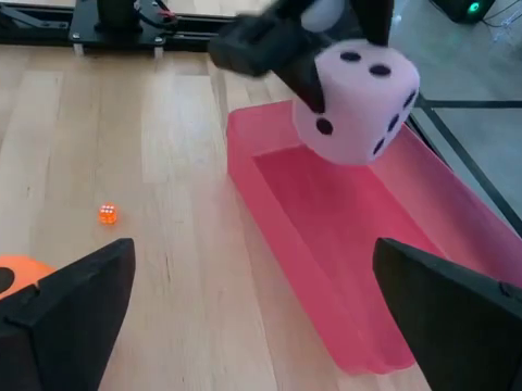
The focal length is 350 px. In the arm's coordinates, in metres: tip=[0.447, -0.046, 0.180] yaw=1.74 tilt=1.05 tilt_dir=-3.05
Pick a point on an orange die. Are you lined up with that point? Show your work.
Orange die: pixel (108, 211)
Spot straight below the gripper: (208, 385)
Error right in the picture ≈ -0.097 m
Error up in the picture ≈ 0.138 m
Picture right, in the arm's axes = (cos(yaw), sin(yaw)) = (cos(1.74), sin(1.74)) = (-0.168, 0.986)
Picture up, in the arm's axes = (-sin(yaw), cos(yaw)) = (-0.986, -0.168)
Move = error right · picture right + error up · picture up = -0.097 · (-0.168, 0.986) + 0.138 · (-0.986, -0.168) = (-0.120, -0.119) m
Goal = tip + move = (0.447, -0.046) + (-0.120, -0.119) = (0.327, -0.165) m
Distance to move = √((-0.120)² + (-0.119)²) = 0.169 m
Lined up (within 0.02 m)? 0.169 ≥ 0.02, so no
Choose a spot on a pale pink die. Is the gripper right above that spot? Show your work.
Pale pink die: pixel (369, 75)
Spot straight below the gripper: (208, 385)
Error right in the picture ≈ 0.101 m
Error up in the picture ≈ 0.180 m
Picture right, in the arm's axes = (cos(yaw), sin(yaw)) = (cos(1.74), sin(1.74)) = (-0.168, 0.986)
Picture up, in the arm's axes = (-sin(yaw), cos(yaw)) = (-0.986, -0.168)
Move = error right · picture right + error up · picture up = 0.101 · (-0.168, 0.986) + 0.180 · (-0.986, -0.168) = (-0.194, 0.069) m
Goal = tip + move = (0.447, -0.046) + (-0.194, 0.069) = (0.253, 0.023) m
Distance to move = √((-0.194)² + 0.069²) = 0.206 m
Lined up (within 0.02 m)? 0.206 ≥ 0.02, so no
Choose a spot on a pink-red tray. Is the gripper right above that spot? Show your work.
Pink-red tray: pixel (325, 206)
Spot straight below the gripper: (208, 385)
Error right in the picture ≈ 0.119 m
Error up in the picture ≈ 0.172 m
Picture right, in the arm's axes = (cos(yaw), sin(yaw)) = (cos(1.74), sin(1.74)) = (-0.168, 0.986)
Picture up, in the arm's axes = (-sin(yaw), cos(yaw)) = (-0.986, -0.168)
Move = error right · picture right + error up · picture up = 0.119 · (-0.168, 0.986) + 0.172 · (-0.986, -0.168) = (-0.190, 0.088) m
Goal = tip + move = (0.447, -0.046) + (-0.190, 0.088) = (0.257, 0.042) m
Distance to move = √((-0.190)² + 0.088²) = 0.209 m
Lined up (within 0.02 m)? 0.209 ≥ 0.02, so no
